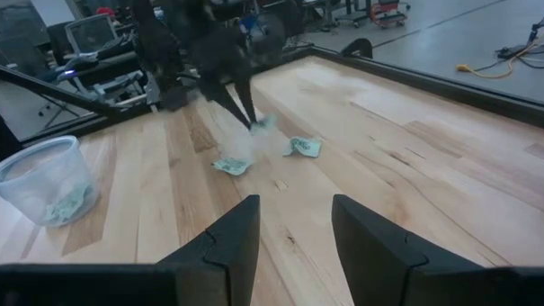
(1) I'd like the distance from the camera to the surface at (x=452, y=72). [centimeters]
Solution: 249.8 cm
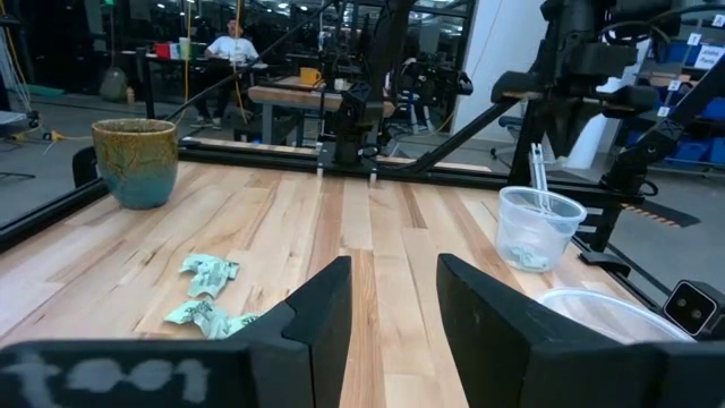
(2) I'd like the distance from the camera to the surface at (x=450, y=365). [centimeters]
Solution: 30.5 cm
